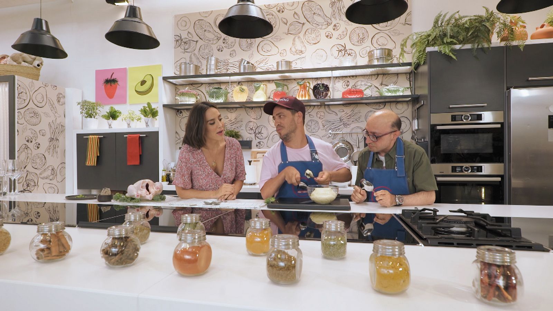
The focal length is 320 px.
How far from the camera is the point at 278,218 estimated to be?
153 centimetres

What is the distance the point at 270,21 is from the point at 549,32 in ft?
10.4

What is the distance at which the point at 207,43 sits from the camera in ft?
15.3

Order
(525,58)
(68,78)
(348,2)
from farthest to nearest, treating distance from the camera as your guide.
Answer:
(68,78) → (348,2) → (525,58)

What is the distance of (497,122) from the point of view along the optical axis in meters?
3.30

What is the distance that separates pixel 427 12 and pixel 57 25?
218 inches

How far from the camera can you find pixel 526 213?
5.58 ft

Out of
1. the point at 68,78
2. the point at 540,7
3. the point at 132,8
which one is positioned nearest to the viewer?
the point at 540,7

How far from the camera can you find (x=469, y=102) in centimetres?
334

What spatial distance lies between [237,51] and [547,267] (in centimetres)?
427

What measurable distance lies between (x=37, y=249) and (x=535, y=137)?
13.0 ft

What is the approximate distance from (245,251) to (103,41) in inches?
204

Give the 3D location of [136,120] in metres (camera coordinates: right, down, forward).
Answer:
(-2.05, -0.51, 4.76)

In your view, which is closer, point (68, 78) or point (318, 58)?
point (318, 58)

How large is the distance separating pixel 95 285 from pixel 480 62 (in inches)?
149

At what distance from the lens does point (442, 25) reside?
138 inches

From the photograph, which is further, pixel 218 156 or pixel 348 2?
pixel 348 2

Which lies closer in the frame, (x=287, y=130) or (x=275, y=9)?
(x=287, y=130)

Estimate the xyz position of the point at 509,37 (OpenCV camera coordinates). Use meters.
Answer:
(2.34, -1.19, 3.27)

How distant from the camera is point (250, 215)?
1663mm

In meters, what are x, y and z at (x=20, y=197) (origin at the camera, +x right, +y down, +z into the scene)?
(-2.09, 0.34, 2.66)

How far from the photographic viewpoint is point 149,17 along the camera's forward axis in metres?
4.85

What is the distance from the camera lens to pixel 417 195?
2.02 meters
